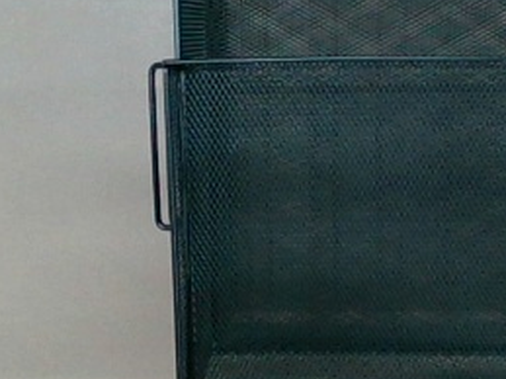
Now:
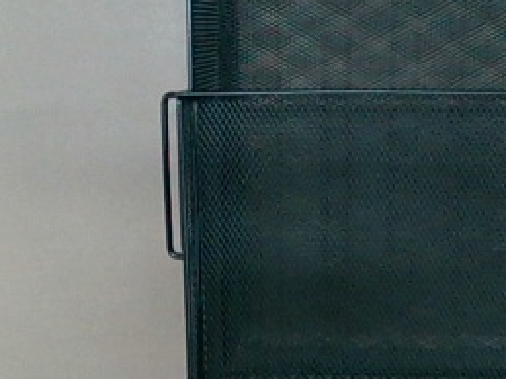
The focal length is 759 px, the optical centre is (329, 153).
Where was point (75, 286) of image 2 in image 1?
[65, 265]
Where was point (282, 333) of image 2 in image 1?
[272, 310]
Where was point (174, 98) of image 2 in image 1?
[161, 68]
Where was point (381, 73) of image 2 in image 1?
[369, 49]
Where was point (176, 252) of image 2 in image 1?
[164, 224]
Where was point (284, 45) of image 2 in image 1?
[272, 23]
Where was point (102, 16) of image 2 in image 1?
out of view
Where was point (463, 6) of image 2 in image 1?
out of view
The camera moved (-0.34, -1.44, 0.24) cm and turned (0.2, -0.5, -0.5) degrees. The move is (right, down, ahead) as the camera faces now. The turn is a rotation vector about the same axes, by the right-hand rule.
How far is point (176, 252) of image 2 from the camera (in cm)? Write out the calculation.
Same point in image 1: (164, 224)
Lens distortion: small
With the camera's turn undone = (164, 224) rotated by (-0.2, 0.5, 0.5) degrees = (170, 225)
Shift in y = 225 - 252 = -27 px
Pixels from centre = 225 - 153 = 72 px
Depth = (focal length × move down - pixels from centre × move ahead) / shift = (759 × (-1.44) - 72 × 0.24) / (-27) = (-1092.96 - 17.28) / (-27) = -1110.24 / (-27) = 41.1 cm
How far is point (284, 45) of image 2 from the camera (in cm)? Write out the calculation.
Same point in image 1: (272, 23)
Lens distortion: small
With the camera's turn undone = (272, 23) rotated by (-0.2, 0.5, 0.5) degrees = (280, 25)
Shift in y = 25 - 45 = -20 px
Pixels from centre = 25 - 153 = -128 px
Depth = (focal length × move down - pixels from centre × move ahead) / shift = (759 × (-1.44) - (-128) × 0.24) / (-20) = (-1092.96 - (-30.72)) / (-20) = -1062.24 / (-20) = 53.1 cm
